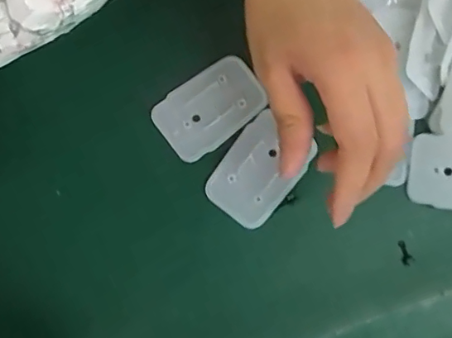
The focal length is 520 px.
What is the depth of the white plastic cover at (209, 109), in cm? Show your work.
Edges: (166, 140), (255, 76)
Actual span ≈ 7.0 cm
Span in pixels = √((255 - 166)² + (140 - 76)²) = 110 px
Distance from the camera = focal length × actual span / span in pixels = 520 × 7.0 / 110 = 33.1 cm
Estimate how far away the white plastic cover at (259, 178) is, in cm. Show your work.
Edges: (314, 140), (248, 229)
Actual span ≈ 6.9 cm
Span in pixels = √((314 - 248)² + (229 - 140)²) = 111 px
Distance from the camera = focal length × actual span / span in pixels = 520 × 6.9 / 111 = 32.3 cm
